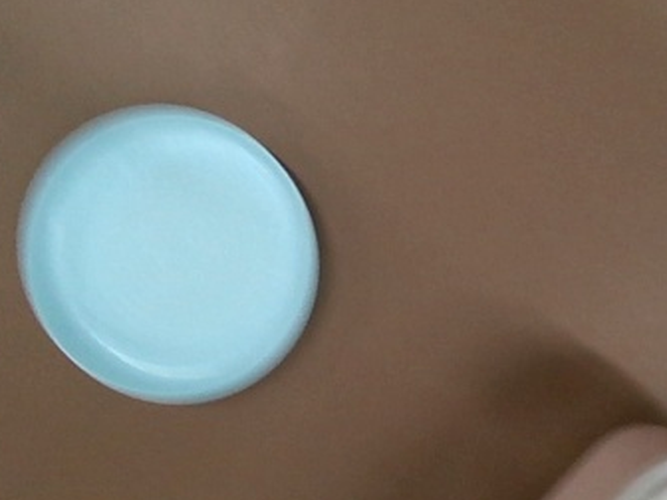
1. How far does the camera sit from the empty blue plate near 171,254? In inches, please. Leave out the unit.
20.6
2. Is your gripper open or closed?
I can't tell from this view
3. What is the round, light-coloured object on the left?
A plate
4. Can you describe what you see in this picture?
I see an empty, round, light blue plate on a plain brown surface, with a shadow and part of a blurry pinkish and whitish shape in the bottom right corner.
